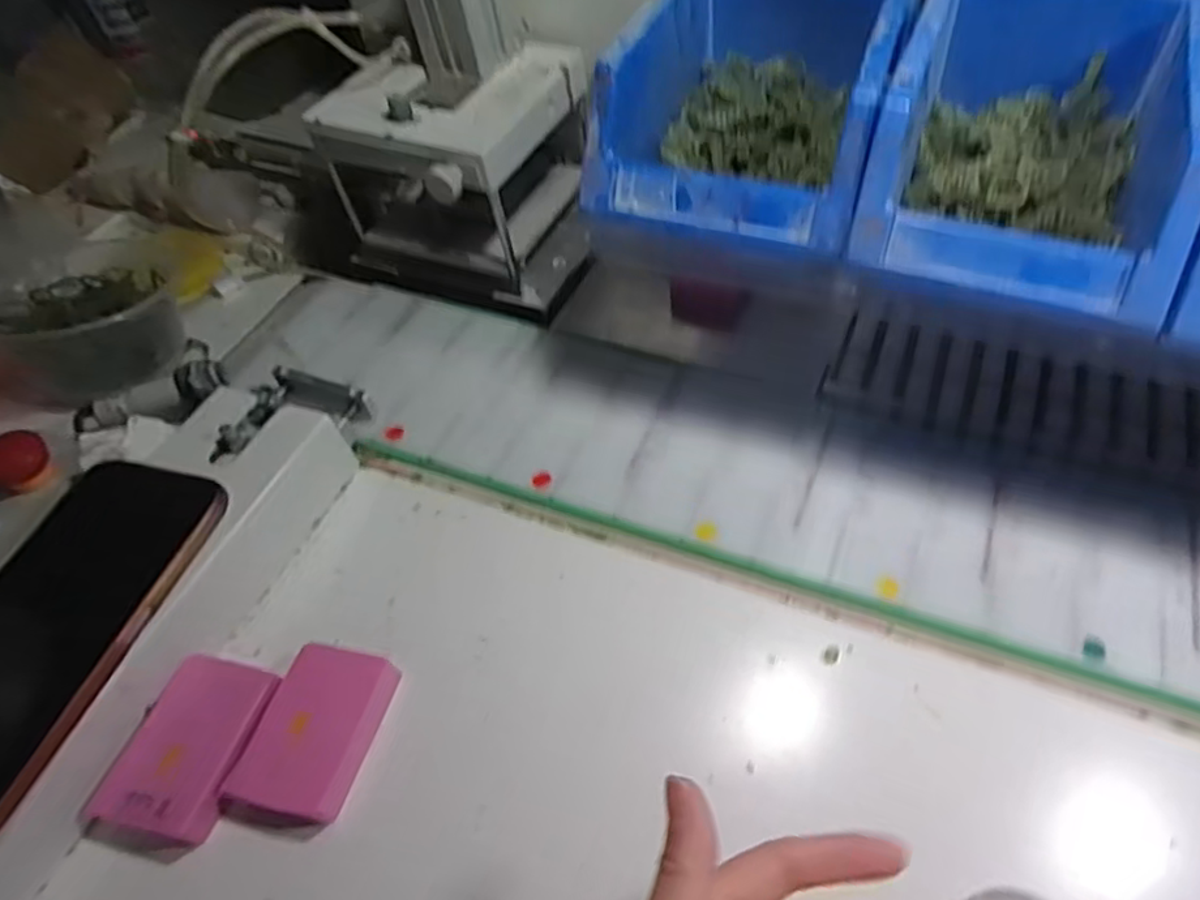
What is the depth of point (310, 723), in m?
0.32
